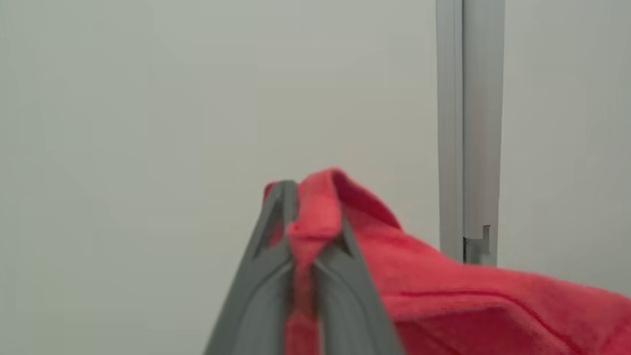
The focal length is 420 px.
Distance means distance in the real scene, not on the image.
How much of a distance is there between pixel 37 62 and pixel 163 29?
3.95 inches

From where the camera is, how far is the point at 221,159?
14.52 inches

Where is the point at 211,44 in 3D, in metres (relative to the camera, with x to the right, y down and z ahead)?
(-0.086, -0.111, 0.342)

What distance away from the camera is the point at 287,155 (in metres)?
0.379

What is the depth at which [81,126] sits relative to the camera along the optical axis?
33.9cm

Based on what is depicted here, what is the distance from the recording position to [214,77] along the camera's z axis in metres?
0.350

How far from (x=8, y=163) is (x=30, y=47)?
3.77 inches

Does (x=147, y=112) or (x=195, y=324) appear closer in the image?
(x=147, y=112)

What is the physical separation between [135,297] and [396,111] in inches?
11.58

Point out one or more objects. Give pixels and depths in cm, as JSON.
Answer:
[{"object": "vertical metal post", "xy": [469, 67], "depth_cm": 39.4}]

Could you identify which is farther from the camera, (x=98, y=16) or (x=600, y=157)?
(x=600, y=157)

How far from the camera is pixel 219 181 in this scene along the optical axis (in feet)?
1.225

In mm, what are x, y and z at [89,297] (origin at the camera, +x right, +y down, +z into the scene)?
(-203, 108, 378)

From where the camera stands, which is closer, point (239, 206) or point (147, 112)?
point (147, 112)

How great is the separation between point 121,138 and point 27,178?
0.084 m

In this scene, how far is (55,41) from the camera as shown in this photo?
319 millimetres

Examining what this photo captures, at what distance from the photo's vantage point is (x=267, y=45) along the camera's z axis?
0.351 metres

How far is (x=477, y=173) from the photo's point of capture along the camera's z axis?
42.5cm
